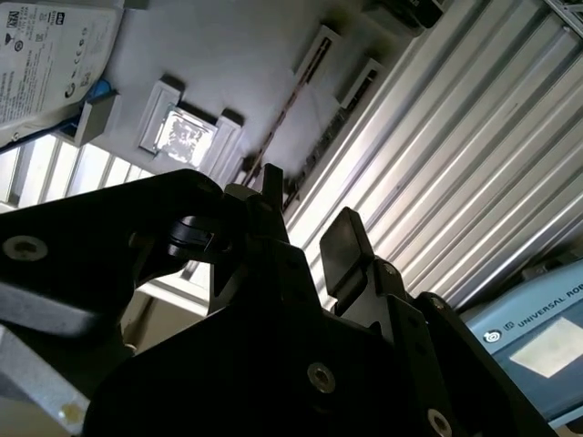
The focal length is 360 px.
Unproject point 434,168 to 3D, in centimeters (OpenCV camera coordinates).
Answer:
(11.8, -4.0, 29.4)

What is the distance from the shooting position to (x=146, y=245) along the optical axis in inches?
3.38

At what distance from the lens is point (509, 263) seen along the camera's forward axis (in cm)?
34.4

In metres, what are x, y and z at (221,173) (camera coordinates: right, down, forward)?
(-0.054, -0.035, 0.282)

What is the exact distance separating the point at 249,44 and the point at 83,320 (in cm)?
22.3

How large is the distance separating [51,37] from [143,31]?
75 mm

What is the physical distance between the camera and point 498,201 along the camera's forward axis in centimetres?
31.0

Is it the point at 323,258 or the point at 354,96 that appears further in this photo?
the point at 354,96

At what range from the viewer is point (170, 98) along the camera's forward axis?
0.815ft

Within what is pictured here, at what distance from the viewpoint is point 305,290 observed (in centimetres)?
8.1

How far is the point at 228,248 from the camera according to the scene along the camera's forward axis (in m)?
0.107

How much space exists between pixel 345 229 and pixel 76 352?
0.328 ft

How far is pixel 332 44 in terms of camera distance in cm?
22.3

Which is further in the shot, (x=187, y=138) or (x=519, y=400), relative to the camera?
(x=187, y=138)

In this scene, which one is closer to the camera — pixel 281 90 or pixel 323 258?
pixel 323 258

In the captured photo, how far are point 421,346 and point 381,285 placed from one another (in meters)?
0.026

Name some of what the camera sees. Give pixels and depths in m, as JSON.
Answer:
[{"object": "ram", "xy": [289, 137], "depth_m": 0.272}]

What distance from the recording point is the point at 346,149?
0.285m
